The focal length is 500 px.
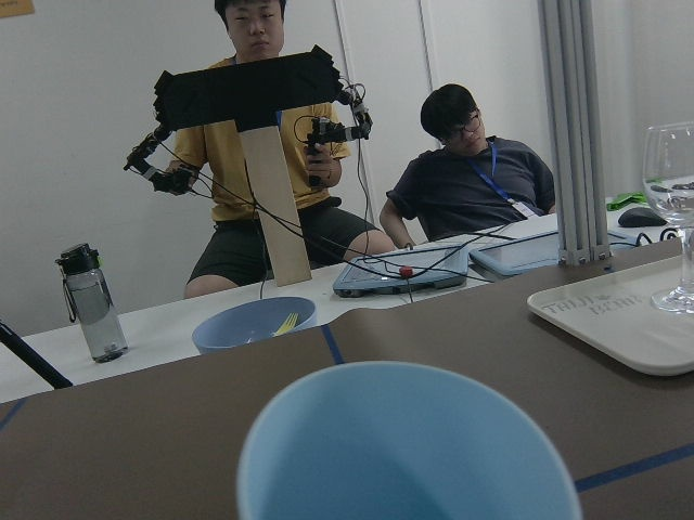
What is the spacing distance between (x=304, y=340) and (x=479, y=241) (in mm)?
734

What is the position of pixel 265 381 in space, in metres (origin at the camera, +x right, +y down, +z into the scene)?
(-0.093, 0.134, 0.568)

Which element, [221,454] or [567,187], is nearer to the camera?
[221,454]

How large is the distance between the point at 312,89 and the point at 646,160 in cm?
83.4

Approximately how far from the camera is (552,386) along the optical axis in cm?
45.4

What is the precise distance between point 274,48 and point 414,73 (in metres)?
1.111

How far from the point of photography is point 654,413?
1.290ft

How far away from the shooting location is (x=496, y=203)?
1716 millimetres

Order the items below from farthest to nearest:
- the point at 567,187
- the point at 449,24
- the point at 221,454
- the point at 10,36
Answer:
the point at 449,24 > the point at 10,36 > the point at 567,187 > the point at 221,454

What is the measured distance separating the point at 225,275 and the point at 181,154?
552 mm

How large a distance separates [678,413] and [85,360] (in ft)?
3.338

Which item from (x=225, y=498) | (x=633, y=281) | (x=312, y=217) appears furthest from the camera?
(x=312, y=217)

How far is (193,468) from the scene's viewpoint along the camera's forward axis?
437 millimetres

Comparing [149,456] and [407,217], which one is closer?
[149,456]

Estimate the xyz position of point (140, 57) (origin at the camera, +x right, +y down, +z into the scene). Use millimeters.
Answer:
(-916, -907, 2226)

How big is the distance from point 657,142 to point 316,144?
1.054m

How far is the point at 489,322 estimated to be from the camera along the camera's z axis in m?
0.607

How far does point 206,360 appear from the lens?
2.152 feet

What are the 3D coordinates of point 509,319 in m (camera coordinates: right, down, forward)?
(0.193, 0.067, 0.604)

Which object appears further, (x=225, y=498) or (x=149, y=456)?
(x=149, y=456)

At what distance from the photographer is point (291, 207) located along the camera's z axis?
48.94 inches

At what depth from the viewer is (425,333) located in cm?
61.1

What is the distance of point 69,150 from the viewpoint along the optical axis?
2241mm
